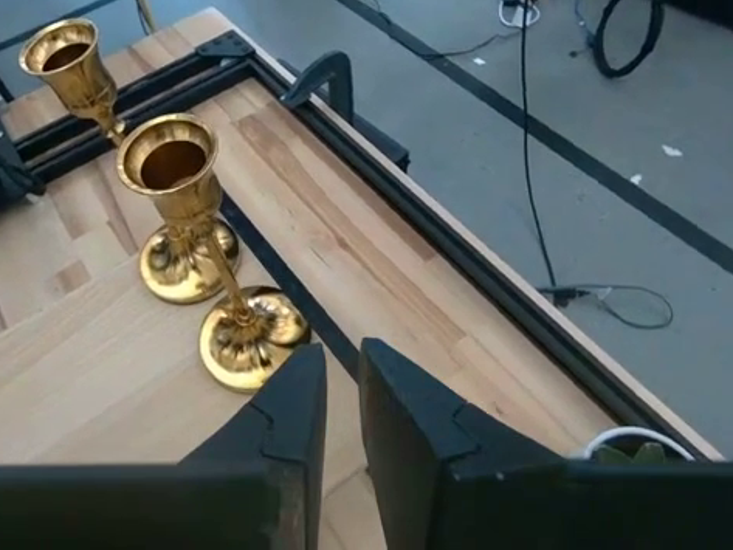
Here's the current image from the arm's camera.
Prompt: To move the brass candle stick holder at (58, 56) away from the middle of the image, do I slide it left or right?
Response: left

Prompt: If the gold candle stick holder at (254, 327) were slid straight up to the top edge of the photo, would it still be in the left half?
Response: yes

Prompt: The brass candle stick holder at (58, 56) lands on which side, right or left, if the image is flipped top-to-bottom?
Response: left

